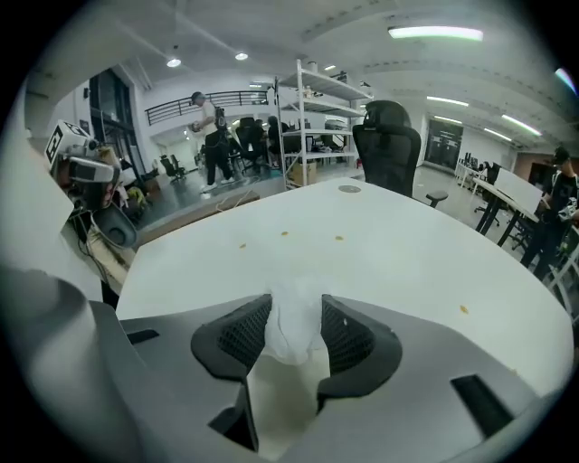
What is the Euclidean distance between the office chair at (391, 146) and the spot at pixel (213, 212) in mm?

That's roughly 1947mm.

Would you say the thin crumpled paper tissue at (292, 333) lies more than 80mm from where the camera is? Reply YES or NO.

YES

Which is the closer of the two, the office chair at (391, 146) or the spot at pixel (385, 185)?

The office chair at (391, 146) is in front.

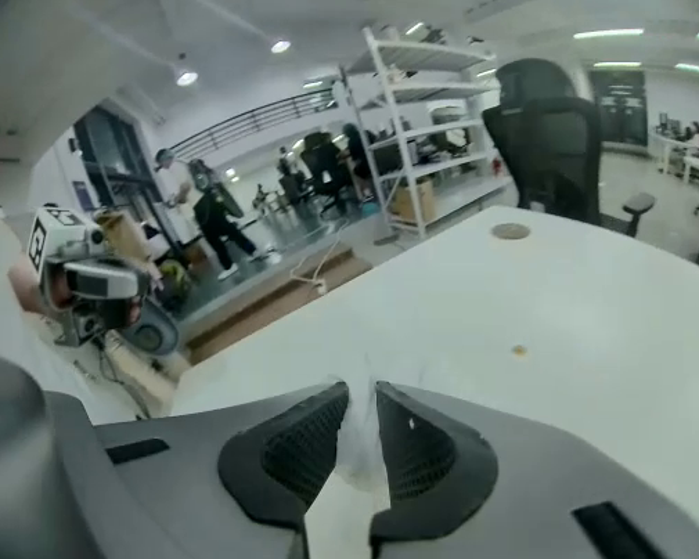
What is the Euclidean distance between the tissue at (359, 454) and the spot at pixel (450, 273) in mm?

That's roughly 204mm.

Would you say the tissue at (359, 454) lies more than 50mm from where the camera is? Reply YES or NO.

YES

Which is the closer of the two, the spot at pixel (526, 134) or the spot at pixel (241, 103)?

The spot at pixel (526, 134) is in front.

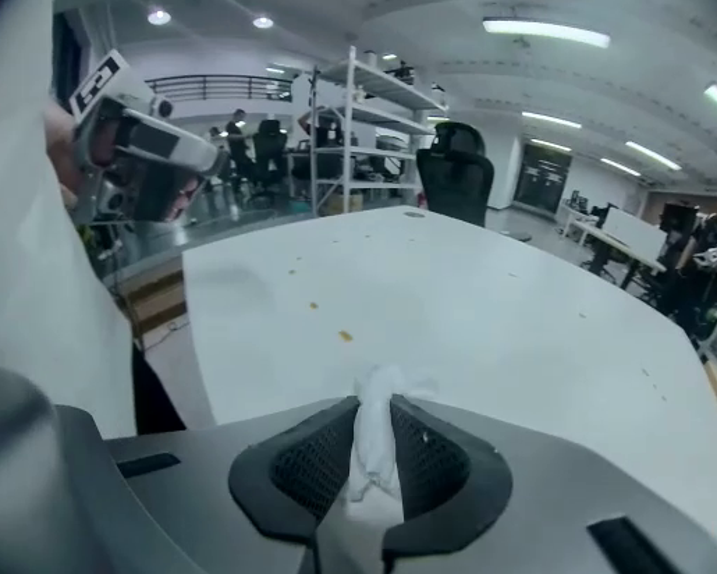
What is the Euclidean distance between the table at (501, 333) and the spot at pixel (446, 354) in mm?

That's roughly 68mm.

Would you say the tissue at (375, 457) lies more than 60mm from where the camera is? Reply YES or NO.

YES

Which is the closer of the two, the spot at pixel (301, 151) or the spot at pixel (446, 354)?

The spot at pixel (446, 354) is in front.

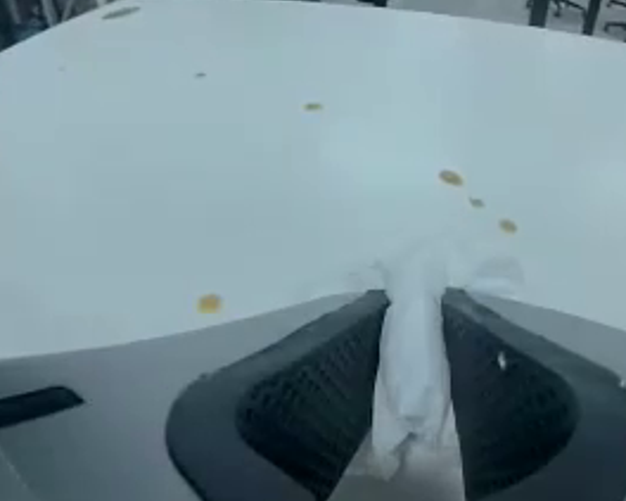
What is the Euclidean distance between the table at (233, 134) and the spot at pixel (176, 297) in mm?

That's roughly 108mm.

Would you say the table at (233, 134) lies more than 130mm from where the camera is? Reply YES or NO.

YES

Which is the closer of the two, the spot at pixel (603, 314) or the spot at pixel (176, 297)?

The spot at pixel (603, 314) is in front.

